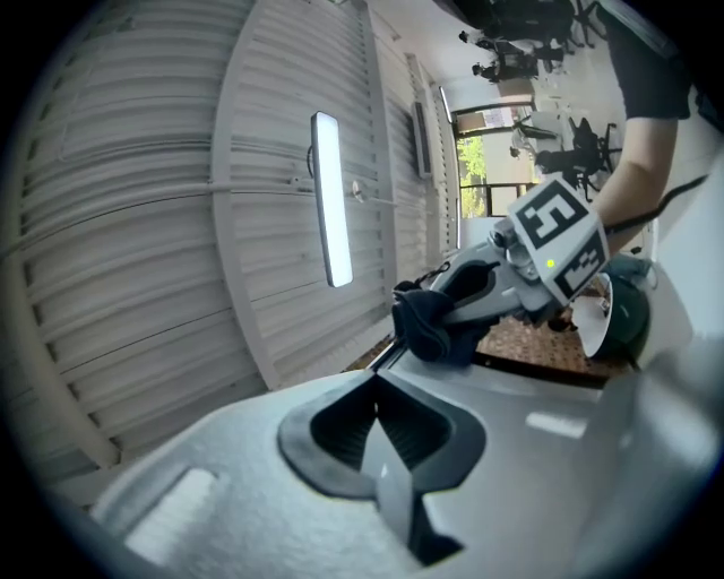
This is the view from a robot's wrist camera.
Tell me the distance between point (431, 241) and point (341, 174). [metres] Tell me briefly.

Somewhere around 2.63m.

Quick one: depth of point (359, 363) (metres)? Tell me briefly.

The camera is 1.21m from point (359, 363).

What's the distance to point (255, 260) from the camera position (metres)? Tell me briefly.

Somewhere near 0.97m.

